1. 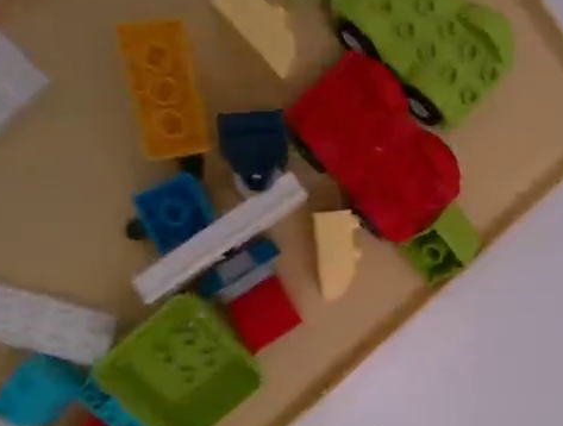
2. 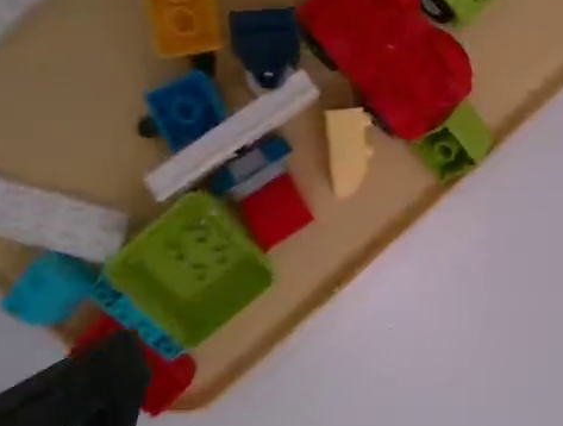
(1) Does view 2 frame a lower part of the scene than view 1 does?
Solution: yes
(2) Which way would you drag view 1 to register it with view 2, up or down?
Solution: up
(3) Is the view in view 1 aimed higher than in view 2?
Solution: yes
